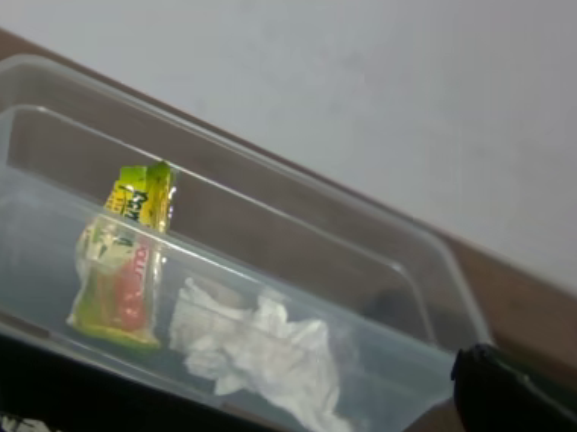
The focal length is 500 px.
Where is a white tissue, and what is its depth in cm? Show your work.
Pixel: (260, 352)
Opposite edges: (173, 314), (337, 382)
Size in pixels = √((337 - 173)² + (382 - 314)²) = 178 px
True size ≈ 9.7 cm
Distance = focal length · true size / size in pixels = 500 · 9.7 / 178 = 27.2 cm
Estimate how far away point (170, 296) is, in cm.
24.6
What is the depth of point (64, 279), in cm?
25.2
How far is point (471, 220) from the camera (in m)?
0.641
